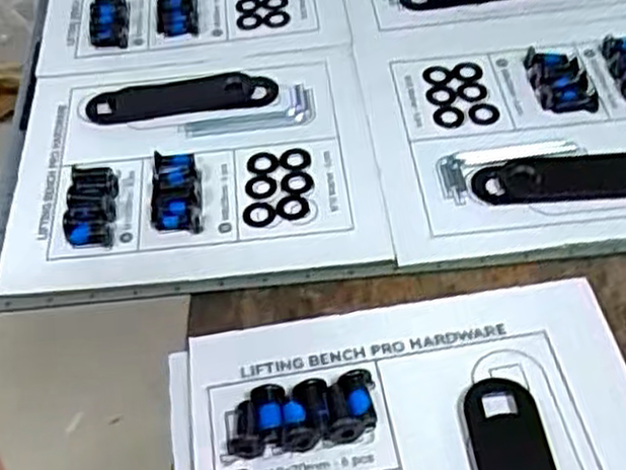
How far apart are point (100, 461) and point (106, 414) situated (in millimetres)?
74

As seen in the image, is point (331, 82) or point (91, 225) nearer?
point (91, 225)

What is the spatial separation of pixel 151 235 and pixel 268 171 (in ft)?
0.27

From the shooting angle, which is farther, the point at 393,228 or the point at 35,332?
the point at 35,332

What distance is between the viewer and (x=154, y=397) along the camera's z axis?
119.3 centimetres

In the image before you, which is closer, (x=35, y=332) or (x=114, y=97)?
(x=114, y=97)

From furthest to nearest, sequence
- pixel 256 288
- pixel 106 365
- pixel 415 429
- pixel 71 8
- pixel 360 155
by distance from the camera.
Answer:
pixel 106 365 > pixel 71 8 > pixel 360 155 > pixel 256 288 > pixel 415 429

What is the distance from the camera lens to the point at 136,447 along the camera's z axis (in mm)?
1208

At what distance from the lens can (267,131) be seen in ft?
1.70

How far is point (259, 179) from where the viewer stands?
48.9cm

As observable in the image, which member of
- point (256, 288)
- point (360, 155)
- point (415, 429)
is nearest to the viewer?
point (415, 429)

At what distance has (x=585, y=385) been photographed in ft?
1.15

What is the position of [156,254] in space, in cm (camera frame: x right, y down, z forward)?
(-9.0, 1.1, 45.9)

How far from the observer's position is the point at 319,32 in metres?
0.58

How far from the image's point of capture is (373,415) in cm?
34.2

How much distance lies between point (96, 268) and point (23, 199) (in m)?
0.09

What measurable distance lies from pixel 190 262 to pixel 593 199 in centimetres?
23.3

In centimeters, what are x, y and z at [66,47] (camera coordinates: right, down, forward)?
(-18.2, -13.9, 58.6)

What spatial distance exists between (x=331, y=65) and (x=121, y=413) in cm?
80.8

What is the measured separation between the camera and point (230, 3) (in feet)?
1.99

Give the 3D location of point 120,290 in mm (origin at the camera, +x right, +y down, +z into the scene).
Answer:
(-107, 31, 442)

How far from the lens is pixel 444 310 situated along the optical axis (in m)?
0.38

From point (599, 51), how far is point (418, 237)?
0.20 meters
